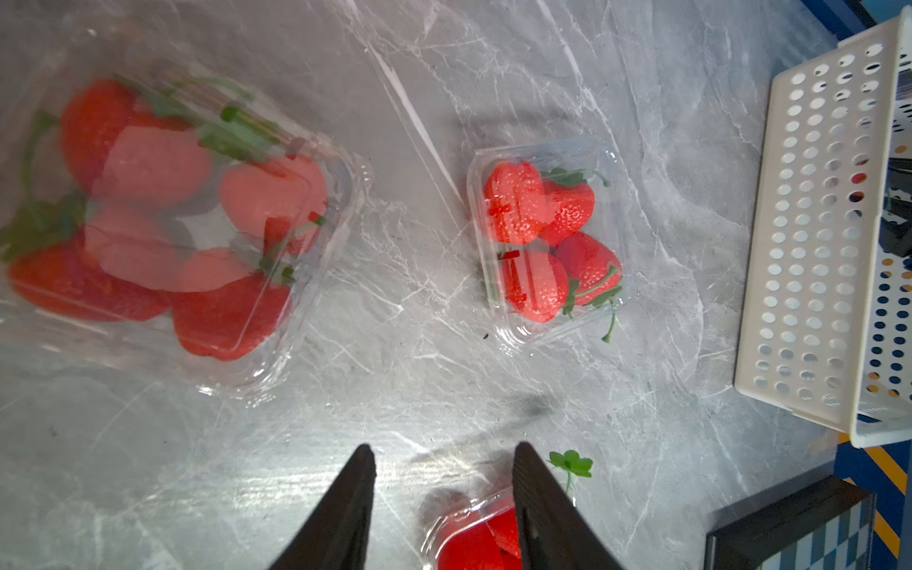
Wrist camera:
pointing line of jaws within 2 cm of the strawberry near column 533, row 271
nope
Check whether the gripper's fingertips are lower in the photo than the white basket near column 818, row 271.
yep
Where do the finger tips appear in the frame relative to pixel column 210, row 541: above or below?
above
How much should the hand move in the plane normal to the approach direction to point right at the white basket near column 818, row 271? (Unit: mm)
320 to the right, then 30 down
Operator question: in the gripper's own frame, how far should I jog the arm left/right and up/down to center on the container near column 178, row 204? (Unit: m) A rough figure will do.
0.09 to the left, then 0.06 up
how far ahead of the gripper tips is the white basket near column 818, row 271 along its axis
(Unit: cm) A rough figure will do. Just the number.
19
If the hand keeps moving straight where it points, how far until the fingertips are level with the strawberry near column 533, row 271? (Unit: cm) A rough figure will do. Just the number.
9
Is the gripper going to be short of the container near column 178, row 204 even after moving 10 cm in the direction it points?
nope
